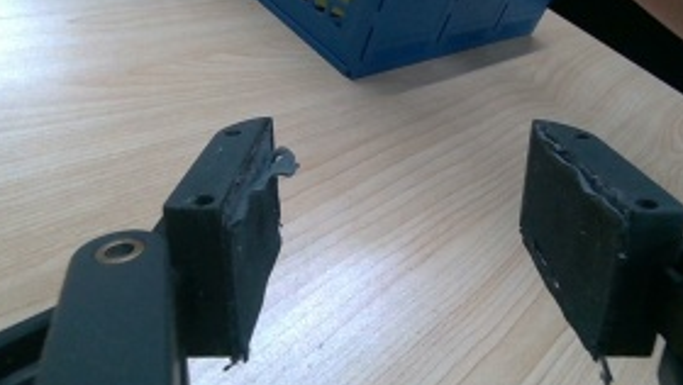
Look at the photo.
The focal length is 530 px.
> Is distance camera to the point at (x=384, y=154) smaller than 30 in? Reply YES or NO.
YES
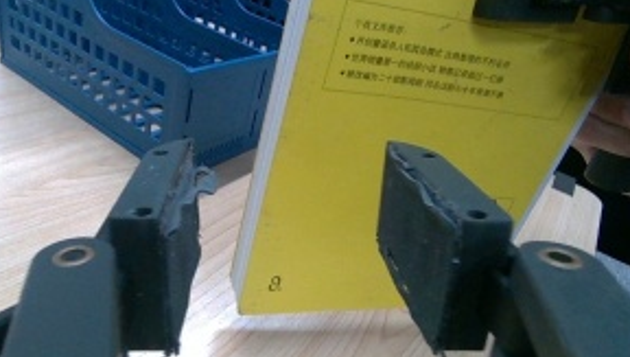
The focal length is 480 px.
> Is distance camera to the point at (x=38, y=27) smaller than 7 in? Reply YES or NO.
NO
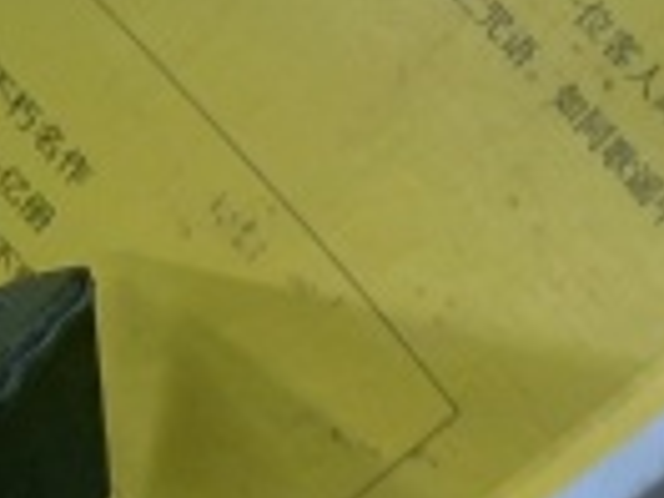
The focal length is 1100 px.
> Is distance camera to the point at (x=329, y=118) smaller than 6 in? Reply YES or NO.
YES
